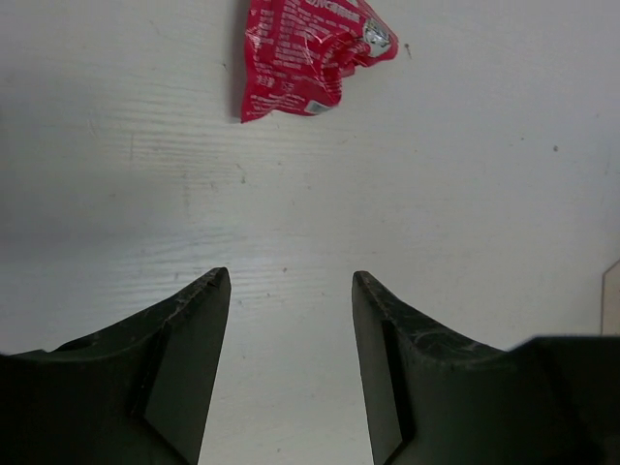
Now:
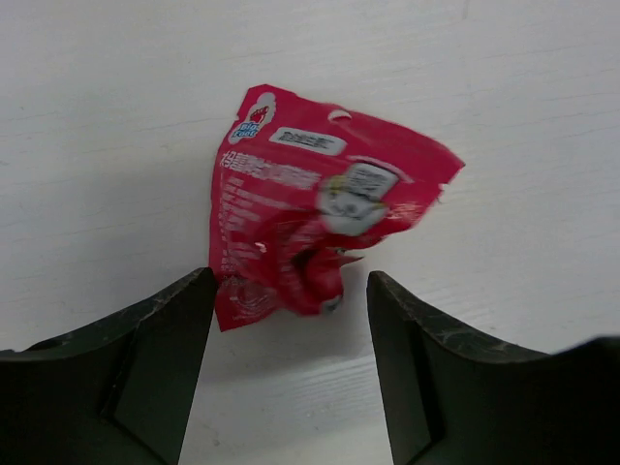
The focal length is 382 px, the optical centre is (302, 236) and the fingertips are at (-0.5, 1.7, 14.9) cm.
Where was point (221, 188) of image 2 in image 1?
out of view
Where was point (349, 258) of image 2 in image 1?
[354, 69]
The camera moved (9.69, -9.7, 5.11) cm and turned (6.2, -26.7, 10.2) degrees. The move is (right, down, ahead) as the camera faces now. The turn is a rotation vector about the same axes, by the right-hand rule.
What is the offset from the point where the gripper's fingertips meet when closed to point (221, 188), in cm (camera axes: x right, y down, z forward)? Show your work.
In image 1: out of view, so can't triangulate
Estimated depth ≈ 13.0 cm
Right of the camera = (x - centre x) × depth / focal length = (221 - 302) × 13.0 / 382 = -2.8 cm
Down from the camera = (y - centre y) × depth / focal length = (188 - 236) × 13.0 / 382 = -1.6 cm
Offset = (right, down, depth) - fingertips = (-2.8, -1.6, 13.0) - (-0.5, 1.7, 14.9) = (-2.3, -3.3, -1.9) cm
Between the fingers? no
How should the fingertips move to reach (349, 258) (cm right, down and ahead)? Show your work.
In image 1: (354, 69)
Lens distortion: small
With the camera's turn undone = (354, 69) rotated by (-6.2, 26.7, -10.2) degrees = (521, 68)
Parallax in y = 68 - 258 = -190 px
Pixels from centre = 68 - 236 = -168 px
Depth = (focal length × move down - pixels from centre × move ahead) / parallax = (382 × (-9.7) - (-168) × 5.11) / (-190) = (-3705.4 - (-858.48)) / (-190) = -2846.92 / (-190) = 15.0 cm
Right of the camera = (x - centre x) × depth / focal length = (349 - 302) × 15.0 / 382 = 1.8 cm
Down from the camera = (y - centre y) × depth / focal length = (258 - 236) × 15.0 / 382 = 0.9 cm
Offset = (right, down, depth) - fingertips = (1.8, 0.9, 15.0) - (-0.5, 1.7, 14.9) = (2.3, -0.8, 0.1) cm
Between the fingers? maybe
